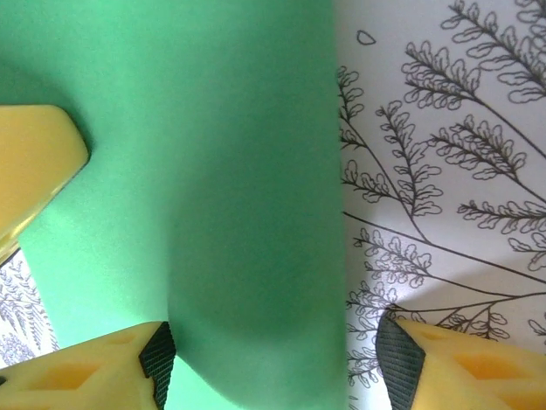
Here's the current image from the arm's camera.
1. Distance from the surface at (x=178, y=137) to the surface at (x=516, y=116)?
It comes to 72 millimetres.
2. Could you figure out which of the surface at (x=516, y=116) and the surface at (x=213, y=252) is farther away?
The surface at (x=213, y=252) lies farther out.
3. Range to the surface at (x=495, y=168)?
It's about 67 millimetres away.
4. Could you check if the surface at (x=453, y=233) is closer to the camera than 40 millimetres? Return a boolean.
False
